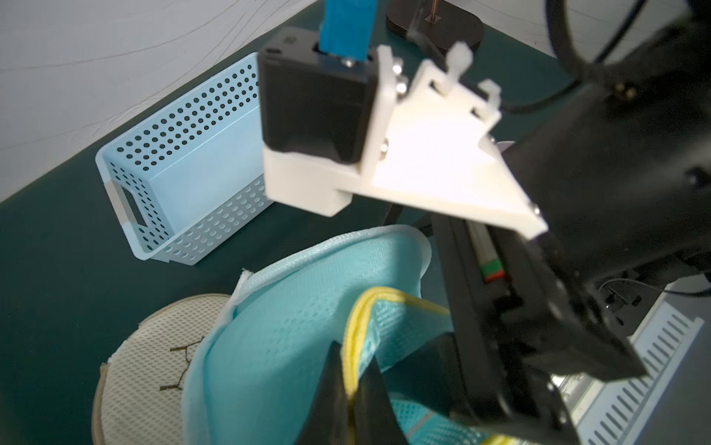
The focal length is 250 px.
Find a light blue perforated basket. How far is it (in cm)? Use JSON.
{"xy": [181, 169], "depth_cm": 44.3}
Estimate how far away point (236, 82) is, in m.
0.435
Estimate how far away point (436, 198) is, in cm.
8.0
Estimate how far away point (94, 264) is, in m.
0.391
